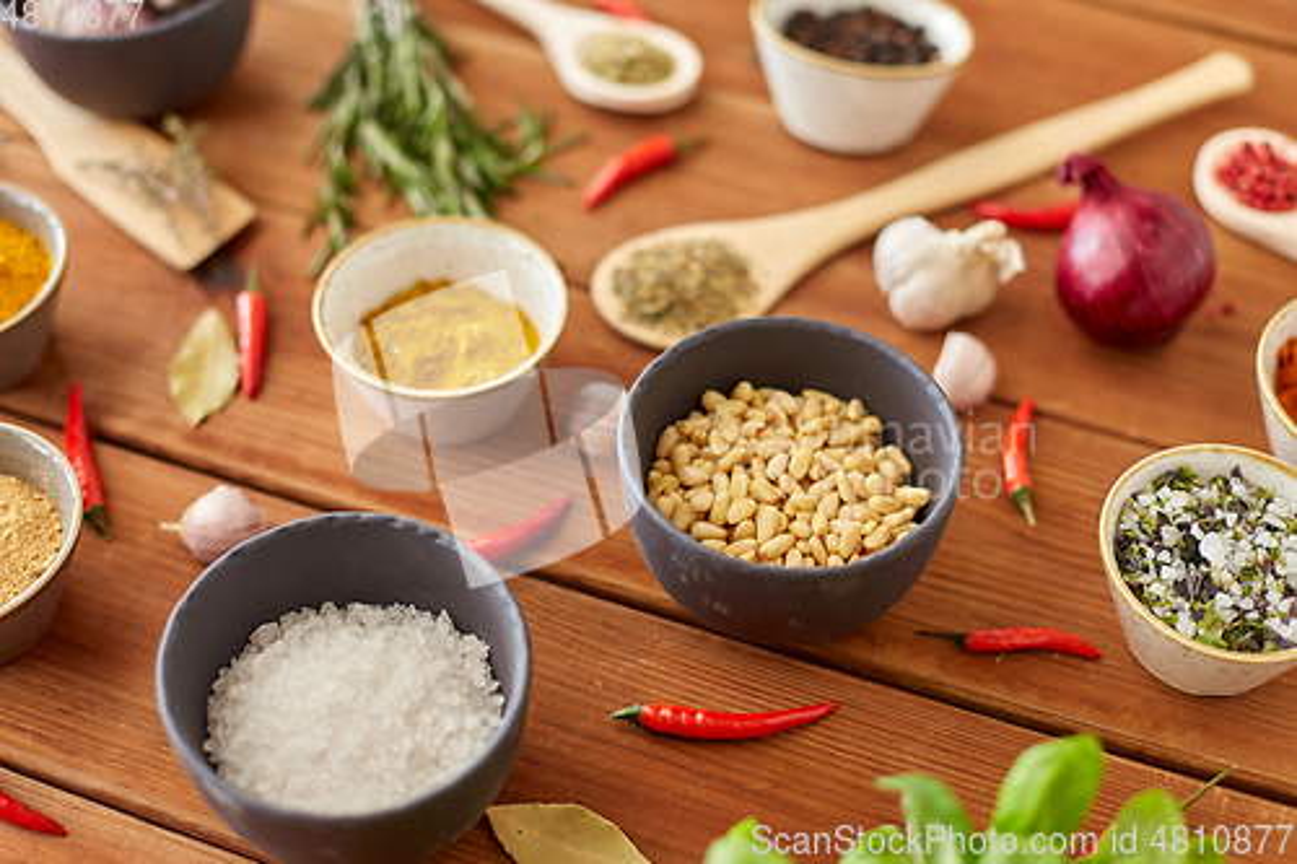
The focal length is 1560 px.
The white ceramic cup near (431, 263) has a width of 9 centimetres.
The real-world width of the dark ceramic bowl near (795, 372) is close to 11 centimetres.
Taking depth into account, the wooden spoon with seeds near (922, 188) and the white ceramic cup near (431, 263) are 21 centimetres apart.
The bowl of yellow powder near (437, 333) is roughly 10 centimetres across.
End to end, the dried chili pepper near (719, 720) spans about 7 centimetres.
